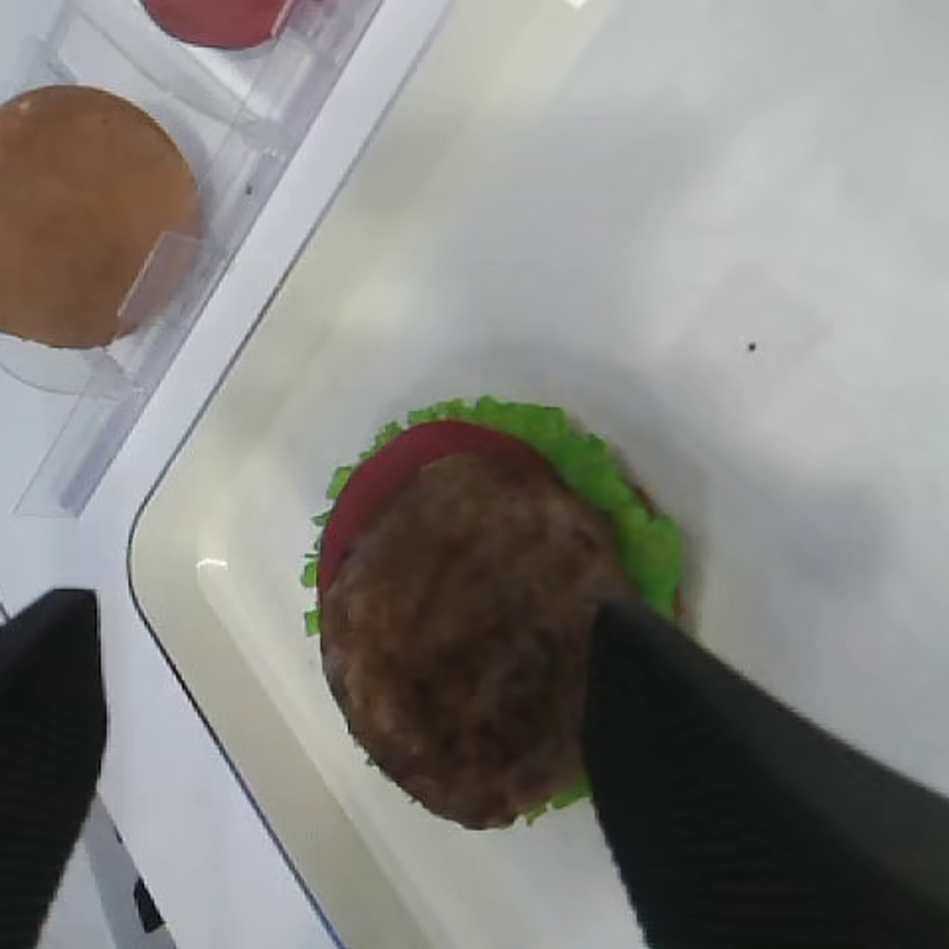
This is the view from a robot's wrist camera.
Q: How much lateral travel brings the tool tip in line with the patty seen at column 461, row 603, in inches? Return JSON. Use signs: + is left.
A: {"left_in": -1.1}
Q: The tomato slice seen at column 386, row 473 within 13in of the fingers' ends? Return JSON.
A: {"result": true}
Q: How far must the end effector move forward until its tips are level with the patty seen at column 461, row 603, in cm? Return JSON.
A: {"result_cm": 10.8}
